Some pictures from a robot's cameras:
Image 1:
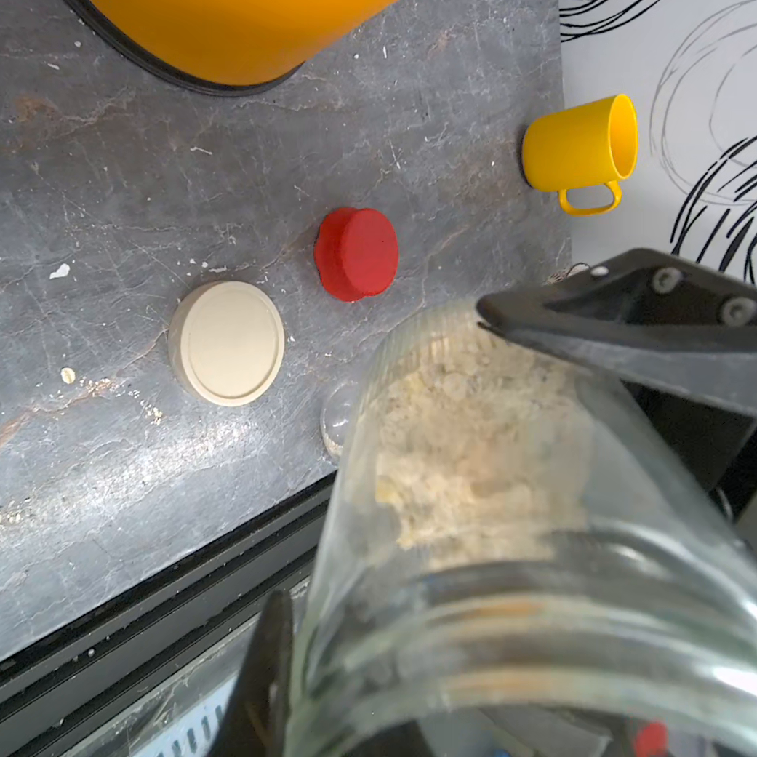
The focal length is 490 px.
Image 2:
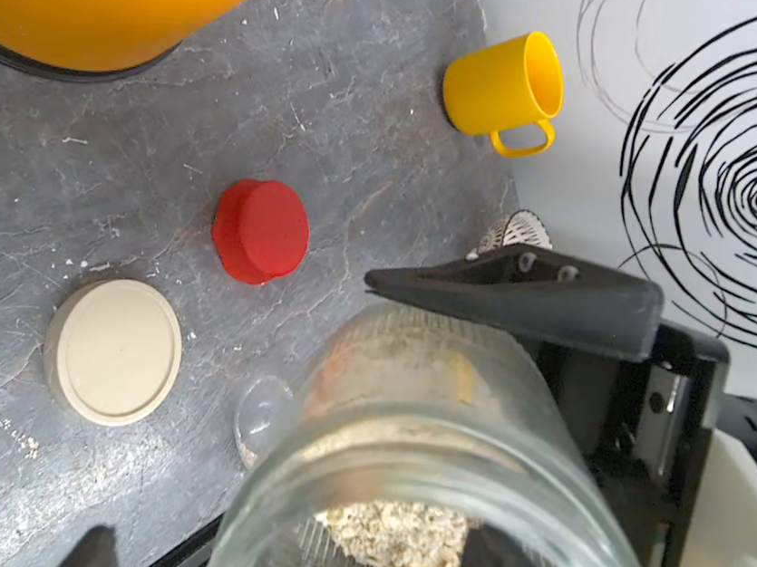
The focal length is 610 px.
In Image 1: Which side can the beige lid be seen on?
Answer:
Left.
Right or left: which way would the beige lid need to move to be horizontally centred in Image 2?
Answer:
Right.
